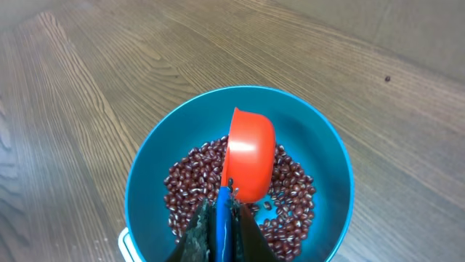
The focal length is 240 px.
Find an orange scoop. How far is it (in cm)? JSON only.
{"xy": [249, 159], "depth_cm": 13.7}
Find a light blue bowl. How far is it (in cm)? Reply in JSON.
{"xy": [194, 124], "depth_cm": 23.7}
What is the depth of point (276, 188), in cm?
22.0
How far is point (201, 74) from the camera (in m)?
0.396
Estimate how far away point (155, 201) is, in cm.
20.7
